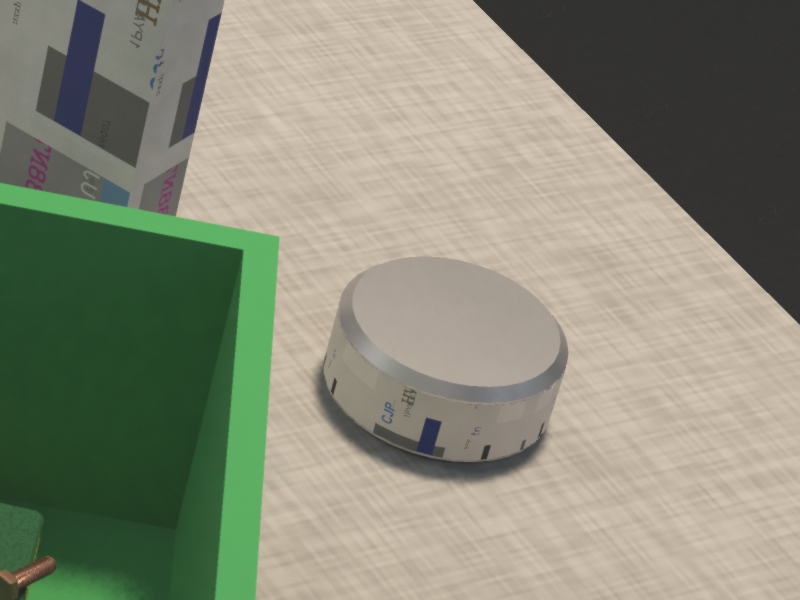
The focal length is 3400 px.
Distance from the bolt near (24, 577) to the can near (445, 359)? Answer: The direct distance between the can near (445, 359) and the bolt near (24, 577) works out to 0.22 m.
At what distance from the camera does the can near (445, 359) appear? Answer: From where the picture was taken, the can near (445, 359) is about 1.20 m away.
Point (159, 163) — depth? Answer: The z-distance from the camera to point (159, 163) is 1.21 m.
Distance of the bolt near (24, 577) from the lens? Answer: The bolt near (24, 577) appears at a camera distance of 1.04 m.
